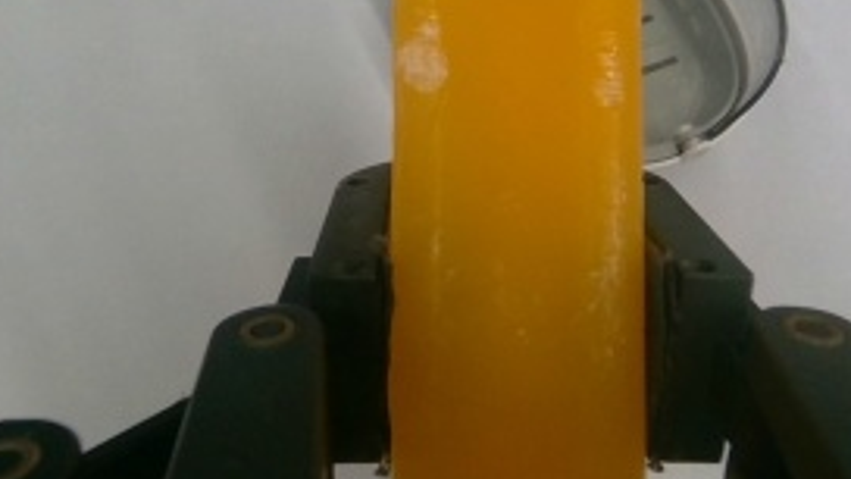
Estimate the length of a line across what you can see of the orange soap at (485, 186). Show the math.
Physical span ~ 2.9 cm
Edges: (395, 186), (639, 186)
Apparent span = 639 - 395 = 244 px
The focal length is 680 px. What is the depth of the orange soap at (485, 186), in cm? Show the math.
Depth = focal length * physical span / apparent span = 680 * 2.9 / 244 = 8.1 cm
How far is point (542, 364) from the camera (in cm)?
7.7
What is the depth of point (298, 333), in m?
0.07
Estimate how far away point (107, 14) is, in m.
0.25
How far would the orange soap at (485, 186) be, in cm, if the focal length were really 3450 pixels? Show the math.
Depth = focal length * physical span / apparent span = 3450 * 2.9 / 244 = 41.0 cm
